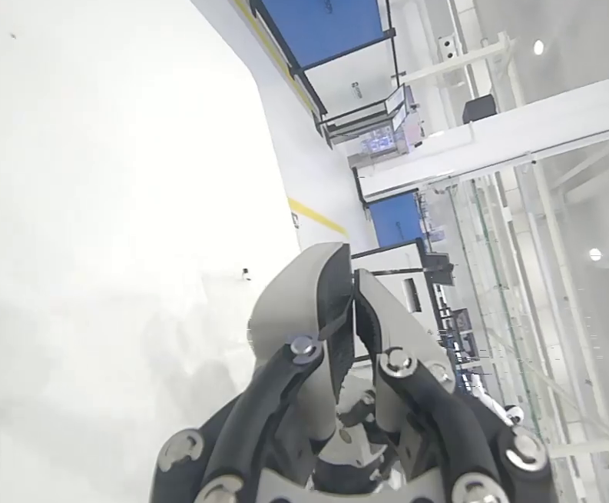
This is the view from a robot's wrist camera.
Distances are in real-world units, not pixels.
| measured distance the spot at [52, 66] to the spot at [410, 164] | 4.3 metres. |
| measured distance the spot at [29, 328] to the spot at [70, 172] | 0.1 metres. |
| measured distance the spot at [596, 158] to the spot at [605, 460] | 3.6 metres. |
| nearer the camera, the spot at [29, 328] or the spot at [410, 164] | The spot at [29, 328]. |
